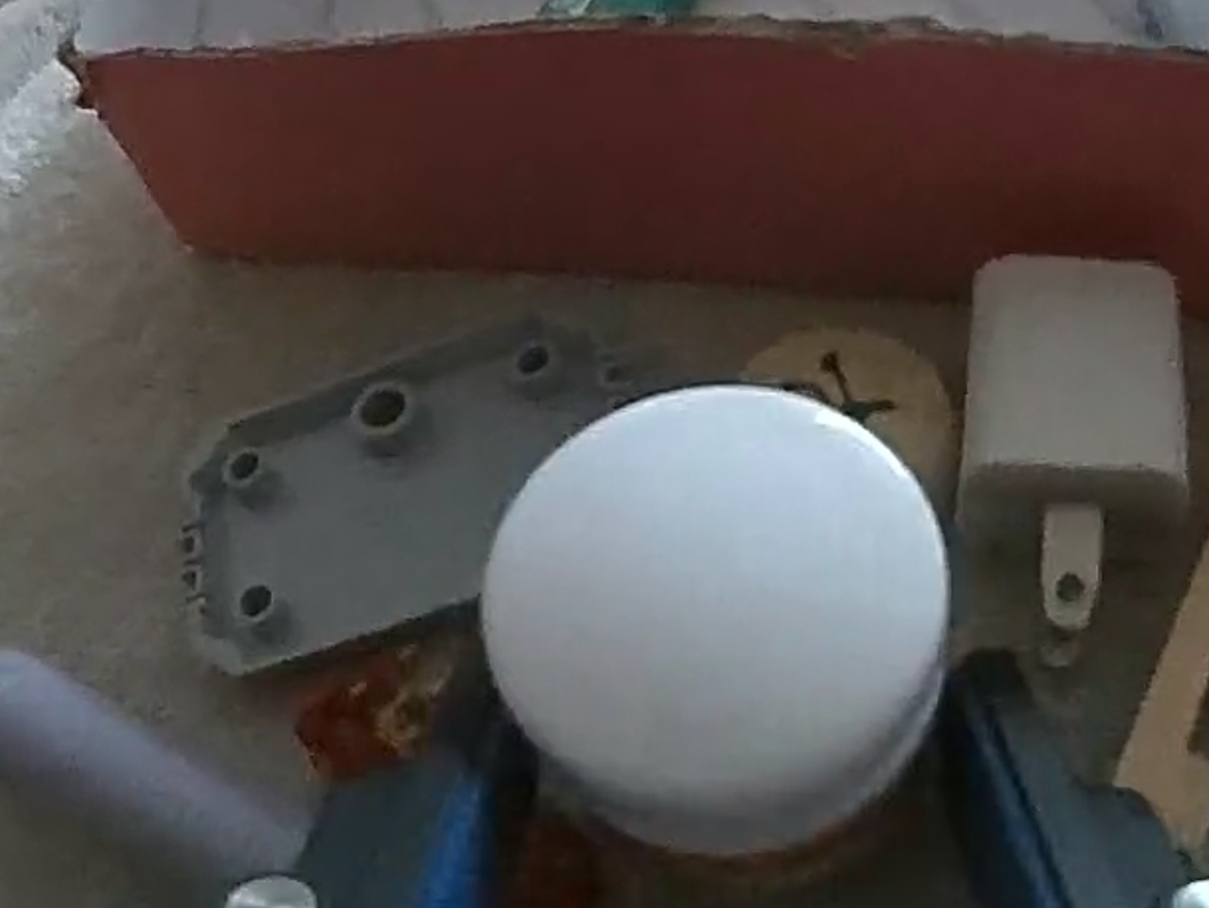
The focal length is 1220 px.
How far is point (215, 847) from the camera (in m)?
0.118
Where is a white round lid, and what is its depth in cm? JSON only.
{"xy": [718, 589], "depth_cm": 10.1}
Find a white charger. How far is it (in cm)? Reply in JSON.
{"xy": [1071, 340], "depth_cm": 13.5}
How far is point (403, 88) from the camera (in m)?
0.158
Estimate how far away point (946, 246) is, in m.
0.159
